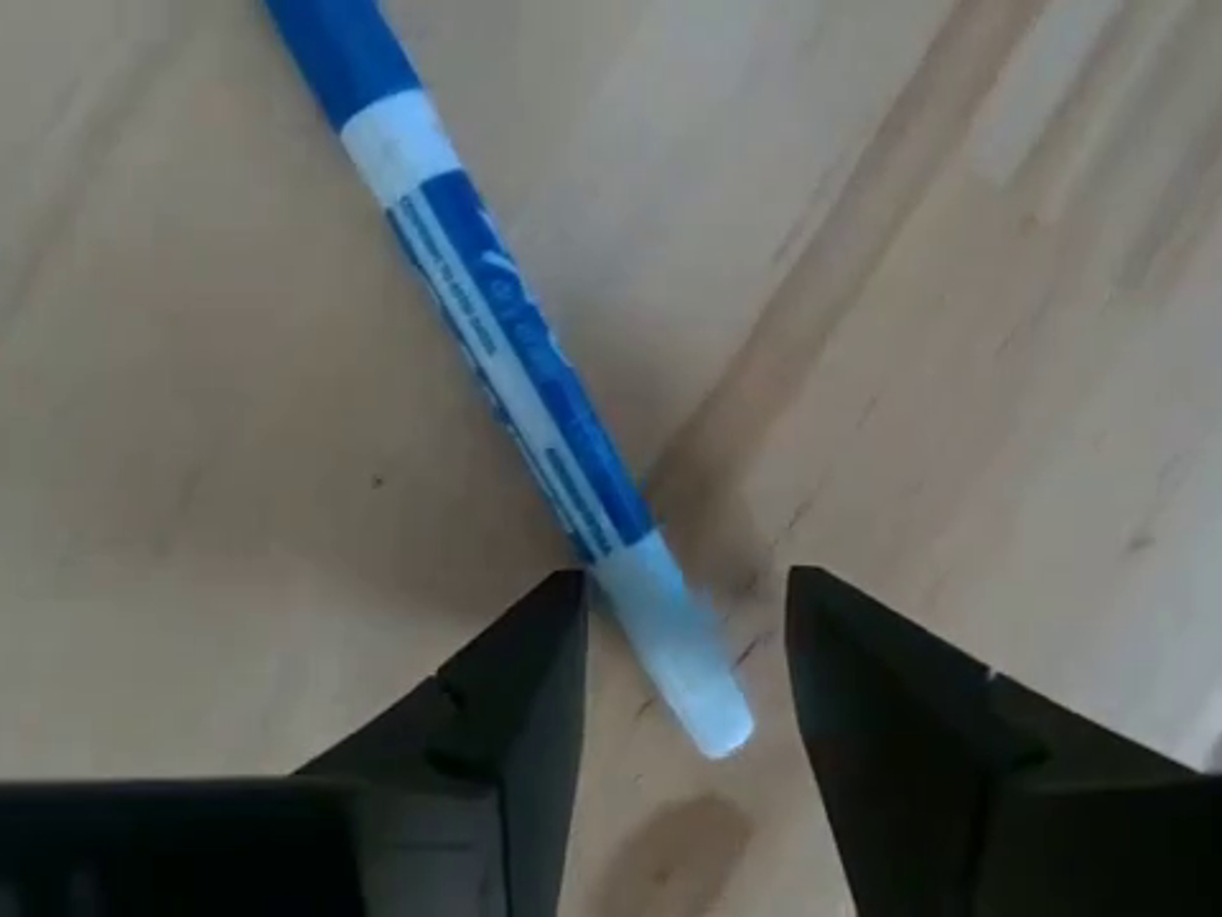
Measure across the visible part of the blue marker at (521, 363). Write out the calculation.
True size ~ 1.0 cm
Edge pixels: (481, 386), (558, 343)
Size in pixels = sqrt((558 - 481)**2 + (386 - 343)**2) = 88 px
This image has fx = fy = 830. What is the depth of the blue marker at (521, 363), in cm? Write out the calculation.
Depth = focal length * true size / size in pixels = 830 * 1.0 / 88 = 9.4 cm
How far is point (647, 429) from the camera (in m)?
0.103
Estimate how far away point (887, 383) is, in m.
0.107
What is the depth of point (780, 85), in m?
0.102
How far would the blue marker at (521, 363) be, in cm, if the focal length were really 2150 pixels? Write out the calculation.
Depth = focal length * true size / size in pixels = 2150 * 1.0 / 88 = 24.4 cm
